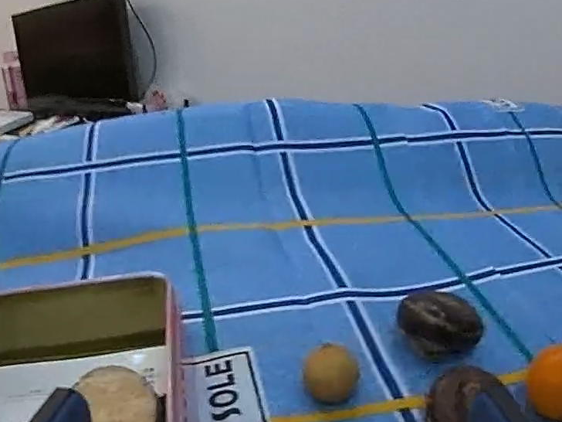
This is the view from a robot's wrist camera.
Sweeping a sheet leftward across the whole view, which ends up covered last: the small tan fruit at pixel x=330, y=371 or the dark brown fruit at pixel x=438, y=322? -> the small tan fruit
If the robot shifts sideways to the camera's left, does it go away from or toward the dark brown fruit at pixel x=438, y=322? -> away from
